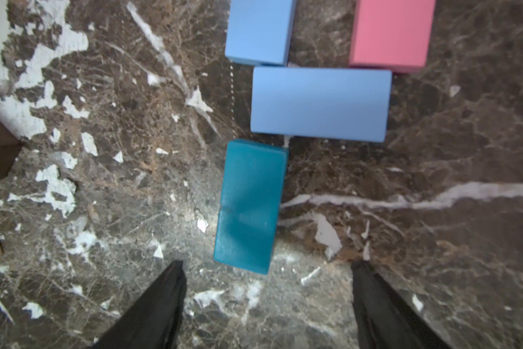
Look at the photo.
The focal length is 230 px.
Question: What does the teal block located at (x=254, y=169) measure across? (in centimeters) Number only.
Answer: 2.9

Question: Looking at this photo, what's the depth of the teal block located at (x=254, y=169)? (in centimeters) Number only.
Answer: 11.2

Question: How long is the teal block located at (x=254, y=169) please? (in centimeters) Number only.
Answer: 5.9

